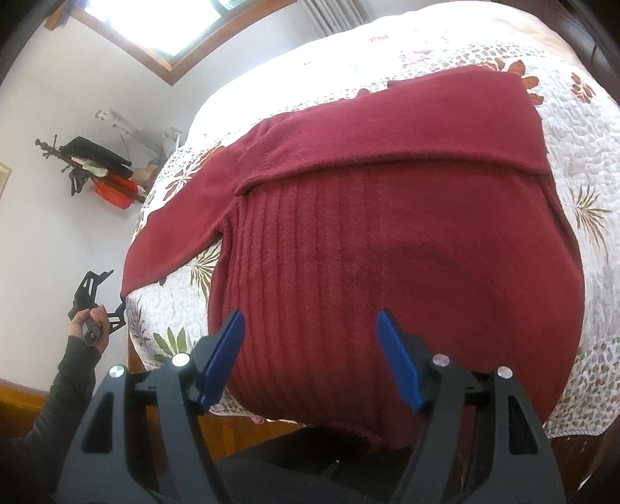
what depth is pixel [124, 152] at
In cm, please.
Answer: 193.3 cm
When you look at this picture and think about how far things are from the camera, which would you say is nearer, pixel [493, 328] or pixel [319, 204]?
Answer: pixel [493, 328]
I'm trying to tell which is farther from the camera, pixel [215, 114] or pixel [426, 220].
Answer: pixel [215, 114]
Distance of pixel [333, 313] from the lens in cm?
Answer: 20.7 cm
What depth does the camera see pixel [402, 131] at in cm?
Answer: 21.6 cm
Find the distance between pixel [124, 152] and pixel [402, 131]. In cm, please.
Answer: 304.0 cm
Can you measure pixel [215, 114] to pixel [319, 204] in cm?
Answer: 121.6 cm
